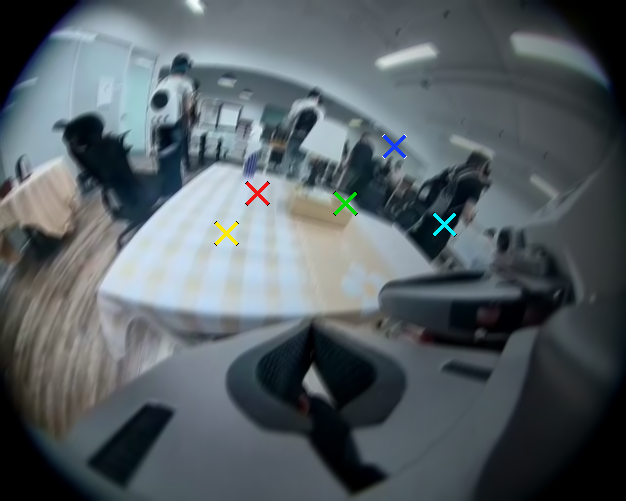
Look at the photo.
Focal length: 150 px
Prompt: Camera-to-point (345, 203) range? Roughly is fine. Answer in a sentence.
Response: The range from the camera to point (345, 203) is 88 cm.

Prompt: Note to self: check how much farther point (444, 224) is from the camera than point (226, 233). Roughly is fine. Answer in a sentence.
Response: The depth of point (444, 224) exceeds that of point (226, 233) by 64 cm.

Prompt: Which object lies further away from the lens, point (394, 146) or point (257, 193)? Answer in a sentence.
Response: Depth comparison of point (394, 146) and point (257, 193): the farther is point (394, 146).

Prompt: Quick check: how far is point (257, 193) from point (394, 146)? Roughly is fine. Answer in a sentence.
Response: A straight line from point (257, 193) to point (394, 146) would be 529 cm long.

